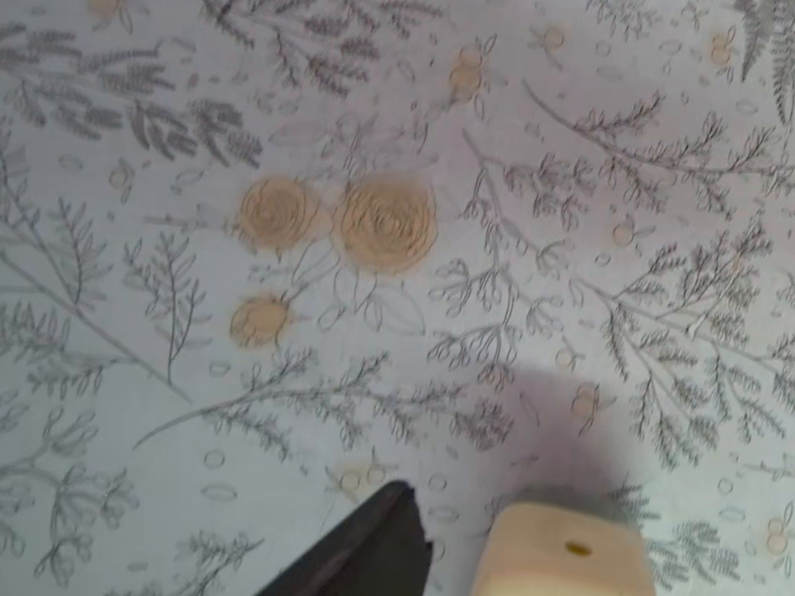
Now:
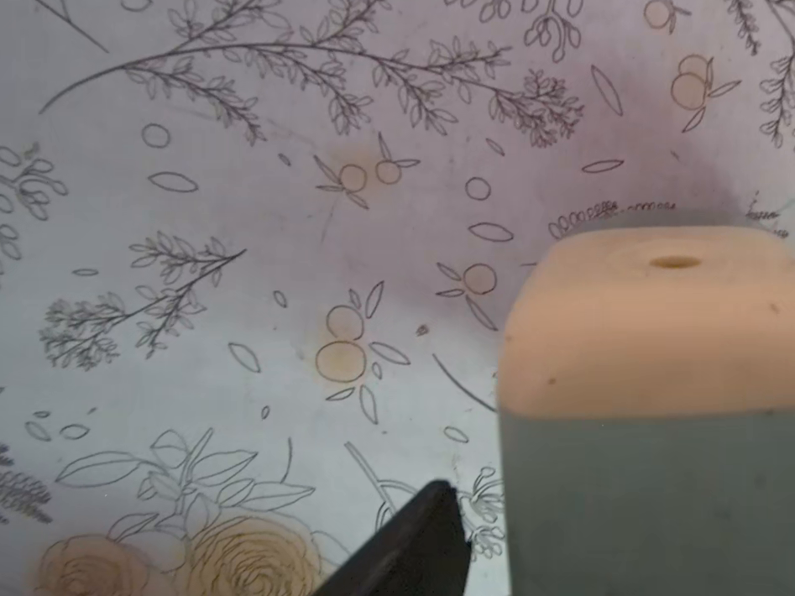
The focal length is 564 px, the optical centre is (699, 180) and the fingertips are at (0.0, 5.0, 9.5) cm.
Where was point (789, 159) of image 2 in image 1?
[648, 448]
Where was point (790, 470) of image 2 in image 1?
out of view
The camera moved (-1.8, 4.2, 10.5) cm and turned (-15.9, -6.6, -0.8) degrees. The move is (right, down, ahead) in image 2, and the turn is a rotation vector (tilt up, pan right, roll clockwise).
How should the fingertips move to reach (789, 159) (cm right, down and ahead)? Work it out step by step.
Match in image 1: (648, 448)
Lens distortion: small, but non-square pixels can throw off triangulation
Depth ≈ 15.3 cm
Right of the camera = (x - centre x) * depth / focal length = (789 - 699) * 15.3 / 564 = 2.4 cm
Down from the camera = (y - centre y) * depth / focal length = (159 - 180) * 15.3 / 564 = -0.6 cm
Offset = (right, down, depth) - fingertips = (2.4, -0.6, 15.3) - (0.0, 5.0, 9.5) = (2.4, -5.6, 5.8) cm
Is that point where the fingertips would close? no
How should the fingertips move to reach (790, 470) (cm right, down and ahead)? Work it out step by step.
Match in image 1: out of view, so can't triangulate
Depth ≈ 7.9 cm
Right of the camera ≈ 1.3 cm
Down from the camera ≈ 3.8 cm
Offset = (right, down, depth) - fingertips = (1.3, 3.8, 7.9) - (0.0, 5.0, 9.5) = (1.3, -1.2, -1.6) cm
Is that point where the fingertips would close? no
